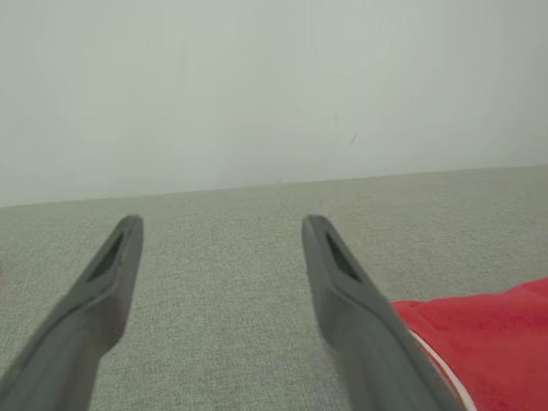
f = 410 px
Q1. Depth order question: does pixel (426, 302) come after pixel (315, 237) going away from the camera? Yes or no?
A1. Yes.

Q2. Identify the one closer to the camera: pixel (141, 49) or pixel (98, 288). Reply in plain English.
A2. pixel (98, 288)

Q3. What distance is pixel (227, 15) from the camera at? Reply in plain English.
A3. It's about 516 millimetres away.

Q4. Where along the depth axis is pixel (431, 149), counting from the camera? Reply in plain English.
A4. That's 682 millimetres.

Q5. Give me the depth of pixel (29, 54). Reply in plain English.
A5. Pixel (29, 54) sits about 473 millimetres away.

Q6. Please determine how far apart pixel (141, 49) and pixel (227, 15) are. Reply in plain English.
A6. About 123 millimetres apart.

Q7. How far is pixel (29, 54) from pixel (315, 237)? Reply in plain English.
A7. Close to 536 millimetres.

